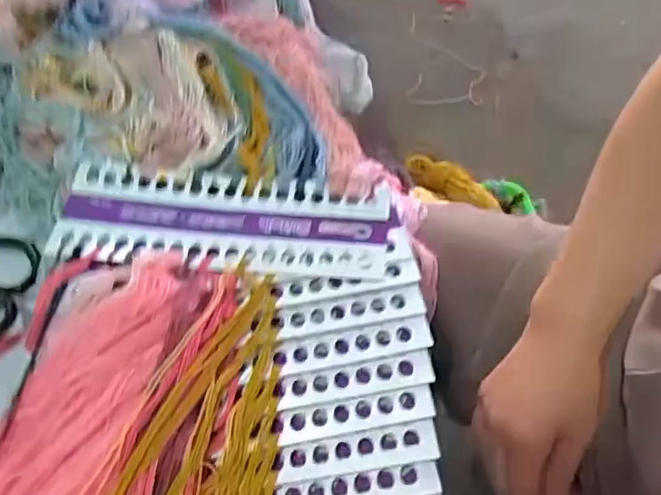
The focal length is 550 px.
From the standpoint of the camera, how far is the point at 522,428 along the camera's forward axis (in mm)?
375

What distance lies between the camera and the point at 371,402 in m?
0.337

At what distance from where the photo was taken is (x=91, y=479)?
1.013 feet

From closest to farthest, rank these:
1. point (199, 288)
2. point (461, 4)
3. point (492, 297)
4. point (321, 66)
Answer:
point (199, 288) < point (492, 297) < point (321, 66) < point (461, 4)

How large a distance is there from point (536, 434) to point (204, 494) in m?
0.217

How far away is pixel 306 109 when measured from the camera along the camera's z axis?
48.5 centimetres

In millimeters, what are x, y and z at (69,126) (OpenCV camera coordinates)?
(-222, -103, 471)

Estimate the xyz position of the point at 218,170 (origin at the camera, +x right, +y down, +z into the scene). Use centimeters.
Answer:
(-8.7, -6.0, 43.2)

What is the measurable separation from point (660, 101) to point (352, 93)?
0.901 meters

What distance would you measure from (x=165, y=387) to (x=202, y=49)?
318mm

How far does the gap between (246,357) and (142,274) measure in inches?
3.44

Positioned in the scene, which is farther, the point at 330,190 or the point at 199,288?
the point at 330,190

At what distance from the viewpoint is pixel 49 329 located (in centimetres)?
35.1

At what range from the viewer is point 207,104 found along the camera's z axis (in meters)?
0.481

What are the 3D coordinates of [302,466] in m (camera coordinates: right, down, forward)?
(-0.016, 0.128, 0.324)

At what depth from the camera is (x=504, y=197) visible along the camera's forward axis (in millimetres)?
1145

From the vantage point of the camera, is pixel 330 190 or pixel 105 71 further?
pixel 105 71

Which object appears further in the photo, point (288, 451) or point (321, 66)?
point (321, 66)

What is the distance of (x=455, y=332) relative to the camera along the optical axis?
570 millimetres

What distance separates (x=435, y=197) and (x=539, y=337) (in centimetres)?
68.2

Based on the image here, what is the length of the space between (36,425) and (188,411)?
8.9 cm

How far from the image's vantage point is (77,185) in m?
0.424

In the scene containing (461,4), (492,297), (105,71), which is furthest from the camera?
(461,4)
